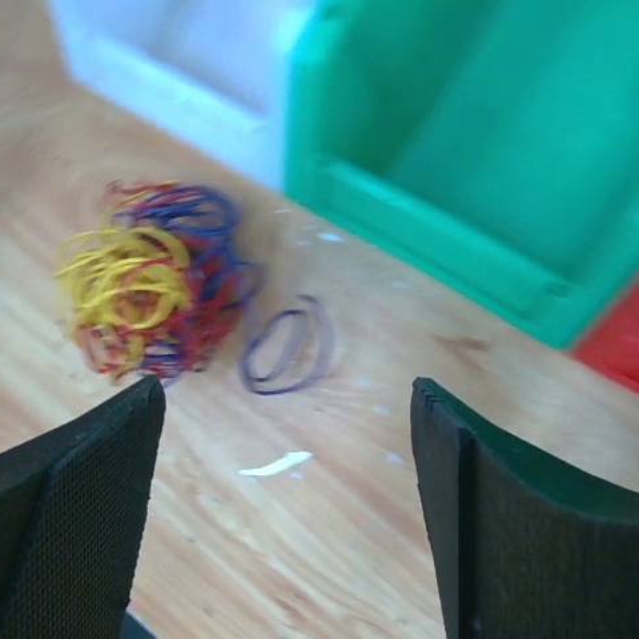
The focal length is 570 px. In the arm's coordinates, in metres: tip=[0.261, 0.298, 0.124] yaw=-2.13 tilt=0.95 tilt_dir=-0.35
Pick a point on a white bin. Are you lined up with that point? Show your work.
White bin: pixel (181, 49)
Spot straight below the gripper: (366, 373)
Gap right in the image ≈ -0.089 m
Gap up in the image ≈ 0.154 m
Image right, in the arm's axes = (cos(yaw), sin(yaw)) = (cos(-2.13), sin(-2.13)) = (-0.531, -0.848)
Image up, in the arm's axes = (-sin(yaw), cos(yaw)) = (0.848, -0.531)
Move = gap right * image right + gap up * image up = -0.089 * (-0.531, -0.848) + 0.154 * (0.848, -0.531) = (0.178, -0.006) m
Goal = tip + move = (0.261, 0.298) + (0.178, -0.006) = (0.439, 0.292) m
Distance to move = sqrt(0.178^2 + (-0.006)^2) = 0.178 m
Lined up (within 0.02 m)? 0.178 >= 0.02, so no
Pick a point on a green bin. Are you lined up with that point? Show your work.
Green bin: pixel (510, 125)
Spot straight below the gripper: (366, 373)
Gap right in the image ≈ 0.060 m
Gap up in the image ≈ 0.101 m
Image right, in the arm's axes = (cos(yaw), sin(yaw)) = (cos(-2.13), sin(-2.13)) = (-0.531, -0.848)
Image up, in the arm's axes = (-sin(yaw), cos(yaw)) = (0.848, -0.531)
Move = gap right * image right + gap up * image up = 0.060 * (-0.531, -0.848) + 0.101 * (0.848, -0.531) = (0.054, -0.105) m
Goal = tip + move = (0.261, 0.298) + (0.054, -0.105) = (0.315, 0.193) m
Distance to move = sqrt(0.054^2 + (-0.105)^2) = 0.118 m
Lined up (within 0.02 m)? 0.118 >= 0.02, so no
